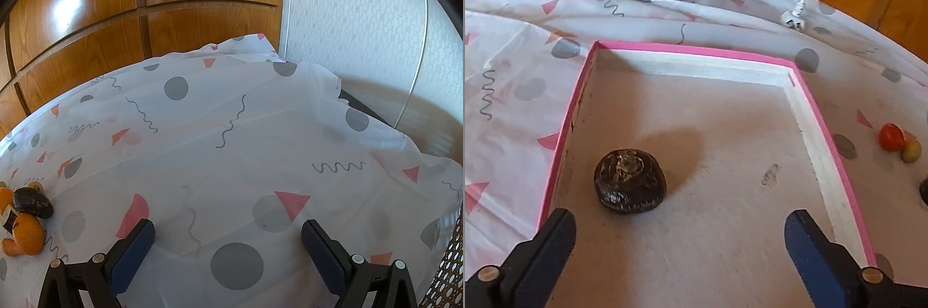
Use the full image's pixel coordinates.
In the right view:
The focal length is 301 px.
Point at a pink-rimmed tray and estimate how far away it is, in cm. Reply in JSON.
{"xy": [822, 125], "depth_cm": 21.5}
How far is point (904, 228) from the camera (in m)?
0.20
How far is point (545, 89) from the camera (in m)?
0.24
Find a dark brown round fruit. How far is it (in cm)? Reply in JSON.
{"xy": [629, 181], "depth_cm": 16.4}
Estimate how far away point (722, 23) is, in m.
0.33
